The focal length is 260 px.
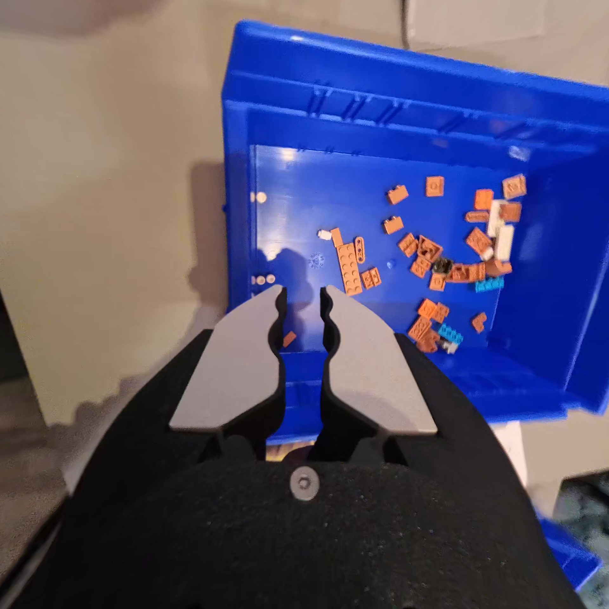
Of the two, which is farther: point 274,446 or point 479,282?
point 479,282

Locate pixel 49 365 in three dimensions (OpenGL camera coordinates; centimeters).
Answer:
(-22.4, -5.4, -22.4)

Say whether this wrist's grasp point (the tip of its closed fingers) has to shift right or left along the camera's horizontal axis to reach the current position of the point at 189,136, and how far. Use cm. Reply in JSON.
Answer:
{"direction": "left", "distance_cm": 9.0}

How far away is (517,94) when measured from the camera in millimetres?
138

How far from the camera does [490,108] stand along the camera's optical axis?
5.96 inches

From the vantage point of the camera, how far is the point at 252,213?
220mm

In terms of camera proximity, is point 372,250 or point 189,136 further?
point 372,250

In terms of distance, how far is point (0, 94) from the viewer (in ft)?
0.576

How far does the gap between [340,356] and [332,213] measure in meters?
0.178

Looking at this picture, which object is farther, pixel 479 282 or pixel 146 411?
pixel 479 282

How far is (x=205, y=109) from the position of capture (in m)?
0.198

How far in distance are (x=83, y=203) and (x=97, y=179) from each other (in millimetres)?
22

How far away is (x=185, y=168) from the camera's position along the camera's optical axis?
20.5 cm

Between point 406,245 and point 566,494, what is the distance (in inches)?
97.76

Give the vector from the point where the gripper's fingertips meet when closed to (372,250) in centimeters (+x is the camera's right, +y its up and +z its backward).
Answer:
(6.6, 4.3, -10.1)

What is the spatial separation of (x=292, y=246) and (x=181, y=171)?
0.107 metres

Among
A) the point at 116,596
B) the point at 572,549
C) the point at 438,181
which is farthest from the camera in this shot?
the point at 572,549

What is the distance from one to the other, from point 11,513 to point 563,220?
2.023 metres

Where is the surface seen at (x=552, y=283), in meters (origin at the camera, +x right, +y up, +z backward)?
(0.225, 0.019, -0.231)

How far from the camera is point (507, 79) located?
0.130m

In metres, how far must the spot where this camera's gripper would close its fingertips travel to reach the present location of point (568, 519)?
2.781

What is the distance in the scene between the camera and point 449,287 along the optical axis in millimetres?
268

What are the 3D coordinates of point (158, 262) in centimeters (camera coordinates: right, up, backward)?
(-12.5, 3.6, -21.9)

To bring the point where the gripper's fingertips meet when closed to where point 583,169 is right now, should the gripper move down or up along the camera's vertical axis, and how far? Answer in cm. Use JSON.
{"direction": "up", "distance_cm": 10.2}

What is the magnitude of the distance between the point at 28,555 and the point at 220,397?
737 mm

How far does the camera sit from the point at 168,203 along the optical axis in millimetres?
209

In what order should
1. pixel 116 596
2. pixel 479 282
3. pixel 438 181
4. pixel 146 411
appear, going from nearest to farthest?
pixel 116 596
pixel 146 411
pixel 438 181
pixel 479 282
